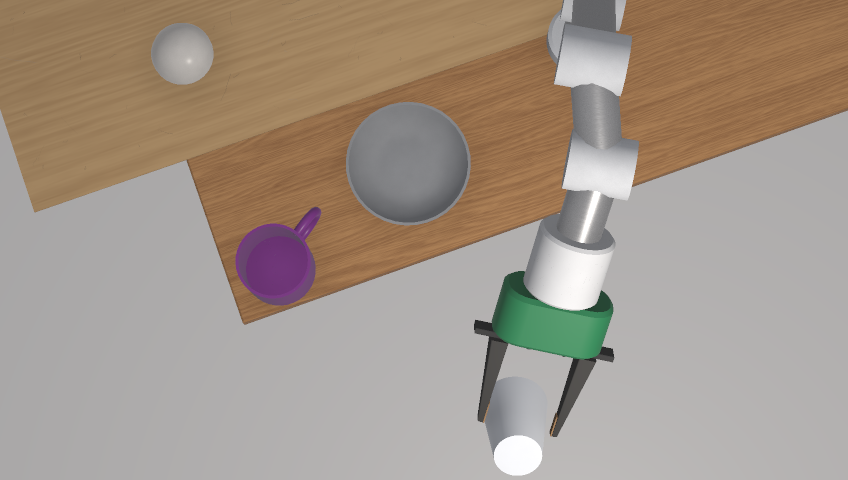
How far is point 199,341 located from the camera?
262.8 centimetres

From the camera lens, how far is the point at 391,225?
203.7 centimetres

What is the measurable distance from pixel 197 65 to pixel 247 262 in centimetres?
21.8

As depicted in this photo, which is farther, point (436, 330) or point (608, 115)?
point (436, 330)

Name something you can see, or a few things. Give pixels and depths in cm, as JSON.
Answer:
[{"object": "cup", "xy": [517, 425], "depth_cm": 177.8}, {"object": "bowl", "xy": [408, 163], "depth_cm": 204.1}]

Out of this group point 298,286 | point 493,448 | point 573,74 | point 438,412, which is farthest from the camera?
point 438,412

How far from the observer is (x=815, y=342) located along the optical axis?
8.613 ft

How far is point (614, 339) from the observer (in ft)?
8.617

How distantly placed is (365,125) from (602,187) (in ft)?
1.392

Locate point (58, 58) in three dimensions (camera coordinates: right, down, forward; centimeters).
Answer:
(-40.1, -19.9, 205.8)

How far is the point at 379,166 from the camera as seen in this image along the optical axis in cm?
204.1

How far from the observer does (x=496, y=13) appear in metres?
2.063

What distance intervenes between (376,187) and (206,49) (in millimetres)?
235

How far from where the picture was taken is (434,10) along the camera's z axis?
6.769ft

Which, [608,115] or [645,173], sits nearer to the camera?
[608,115]

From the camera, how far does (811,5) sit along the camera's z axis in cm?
206.5

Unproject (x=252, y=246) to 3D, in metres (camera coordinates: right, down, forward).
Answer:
(-0.184, 0.007, 2.014)

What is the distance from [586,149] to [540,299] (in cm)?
15.1
